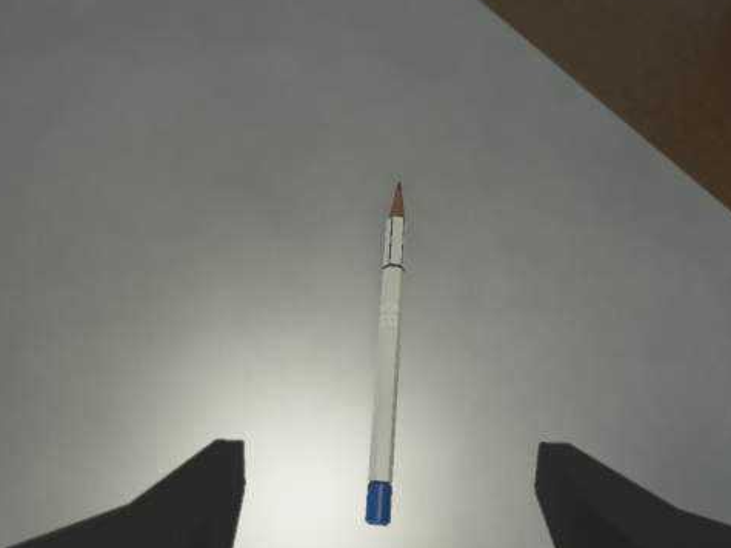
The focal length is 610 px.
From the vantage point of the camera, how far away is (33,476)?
0.183 meters

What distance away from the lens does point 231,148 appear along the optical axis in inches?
9.49

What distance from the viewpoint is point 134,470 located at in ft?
0.614

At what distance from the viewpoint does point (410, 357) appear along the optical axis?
8.44 inches

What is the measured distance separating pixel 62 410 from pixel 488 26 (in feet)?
0.794

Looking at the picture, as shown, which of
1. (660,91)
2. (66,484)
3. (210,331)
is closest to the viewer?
(66,484)

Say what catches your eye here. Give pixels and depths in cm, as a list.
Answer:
- pencil (387,370): 20.4 cm

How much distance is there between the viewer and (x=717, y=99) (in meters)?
1.247

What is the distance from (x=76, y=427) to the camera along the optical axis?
0.623 ft

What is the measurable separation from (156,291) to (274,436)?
6.5 centimetres

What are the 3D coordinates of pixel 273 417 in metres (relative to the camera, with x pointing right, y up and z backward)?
(-0.030, -0.047, -0.199)

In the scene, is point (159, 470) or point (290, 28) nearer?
point (159, 470)

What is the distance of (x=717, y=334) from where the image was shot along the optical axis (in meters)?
0.235

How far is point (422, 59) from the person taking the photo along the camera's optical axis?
274 mm

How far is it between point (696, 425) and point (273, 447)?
5.83 inches

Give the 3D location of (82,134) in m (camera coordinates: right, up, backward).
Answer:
(-0.110, 0.054, -0.235)

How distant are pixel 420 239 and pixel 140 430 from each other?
12.0cm

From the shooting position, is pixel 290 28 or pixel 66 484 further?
pixel 290 28
